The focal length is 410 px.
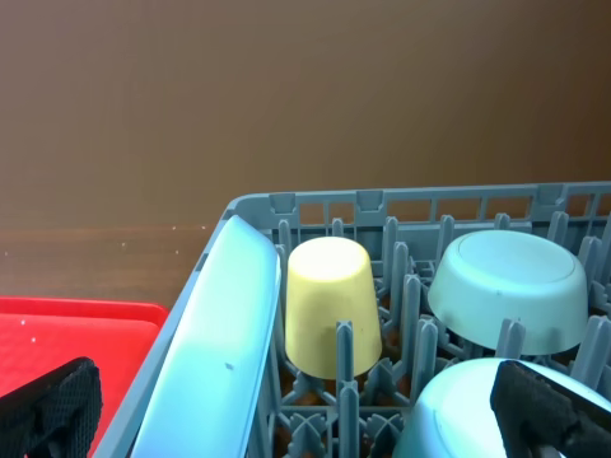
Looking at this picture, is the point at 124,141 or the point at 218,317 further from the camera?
the point at 124,141

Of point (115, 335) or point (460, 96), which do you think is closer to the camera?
point (115, 335)

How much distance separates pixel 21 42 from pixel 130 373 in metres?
0.486

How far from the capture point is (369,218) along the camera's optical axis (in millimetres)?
452

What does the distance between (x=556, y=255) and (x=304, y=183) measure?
1.191ft

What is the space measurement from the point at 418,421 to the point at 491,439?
33 millimetres

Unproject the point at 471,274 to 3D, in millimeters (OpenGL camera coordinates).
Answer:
(121, -33, -303)

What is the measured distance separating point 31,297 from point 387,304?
0.407 meters

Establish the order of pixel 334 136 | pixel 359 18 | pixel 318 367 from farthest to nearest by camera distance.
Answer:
pixel 334 136 > pixel 359 18 > pixel 318 367

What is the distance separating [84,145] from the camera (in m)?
0.605

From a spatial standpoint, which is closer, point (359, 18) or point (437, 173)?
point (359, 18)

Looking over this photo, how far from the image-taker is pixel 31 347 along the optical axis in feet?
1.277

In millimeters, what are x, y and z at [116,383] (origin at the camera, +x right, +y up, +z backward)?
(-160, -131, -344)

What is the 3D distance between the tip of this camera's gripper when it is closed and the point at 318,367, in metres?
0.208

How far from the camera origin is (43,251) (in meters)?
0.579

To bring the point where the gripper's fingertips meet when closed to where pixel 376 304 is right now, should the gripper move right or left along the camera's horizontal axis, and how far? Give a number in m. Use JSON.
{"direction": "right", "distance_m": 0.053}

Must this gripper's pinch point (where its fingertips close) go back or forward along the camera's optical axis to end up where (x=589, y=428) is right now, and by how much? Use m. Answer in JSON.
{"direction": "back", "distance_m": 0.029}

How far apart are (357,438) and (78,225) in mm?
586

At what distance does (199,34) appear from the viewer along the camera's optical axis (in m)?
0.530

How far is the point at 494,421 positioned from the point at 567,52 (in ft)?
1.681

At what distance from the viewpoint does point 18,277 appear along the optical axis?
51.4 centimetres

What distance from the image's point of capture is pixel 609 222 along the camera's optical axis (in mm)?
398

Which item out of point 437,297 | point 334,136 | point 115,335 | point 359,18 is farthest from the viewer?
point 334,136

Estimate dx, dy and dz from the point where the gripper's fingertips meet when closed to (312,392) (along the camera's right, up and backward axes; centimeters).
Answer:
(0.7, -8.8, -21.4)

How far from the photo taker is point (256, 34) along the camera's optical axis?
527mm

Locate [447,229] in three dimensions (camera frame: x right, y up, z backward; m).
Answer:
(0.149, -0.001, -0.436)

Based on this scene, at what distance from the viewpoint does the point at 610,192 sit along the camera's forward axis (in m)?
0.424
